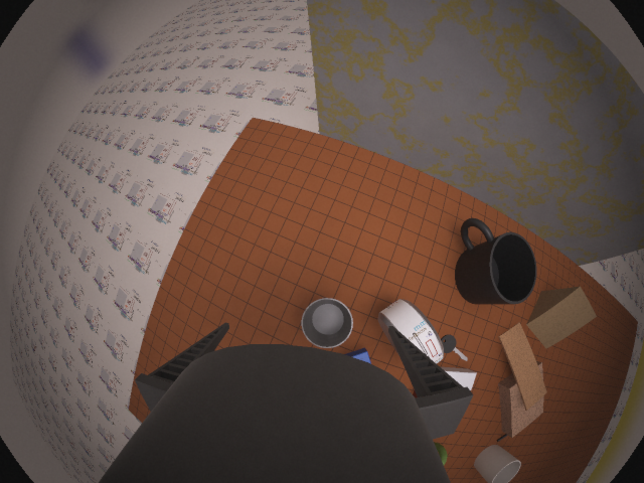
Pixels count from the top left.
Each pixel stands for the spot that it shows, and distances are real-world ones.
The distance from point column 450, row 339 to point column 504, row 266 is 13.0cm.
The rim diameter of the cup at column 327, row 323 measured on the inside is 5.0cm.
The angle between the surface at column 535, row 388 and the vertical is 68°.
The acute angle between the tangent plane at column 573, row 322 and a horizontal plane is 53°.
